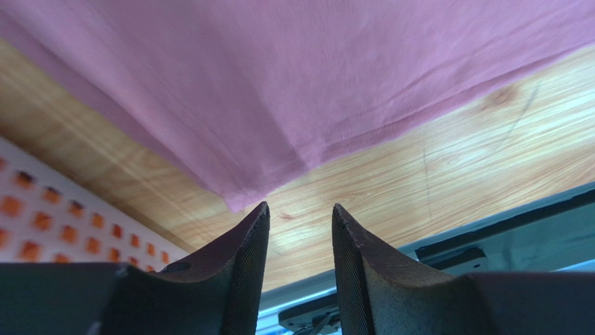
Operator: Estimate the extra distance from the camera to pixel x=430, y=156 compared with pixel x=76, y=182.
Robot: Estimated 2.4 cm.
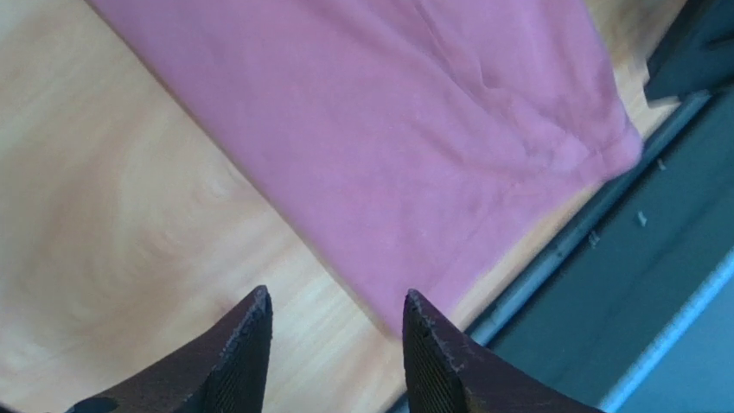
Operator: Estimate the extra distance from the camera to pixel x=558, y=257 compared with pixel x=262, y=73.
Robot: Estimated 11.2 cm.
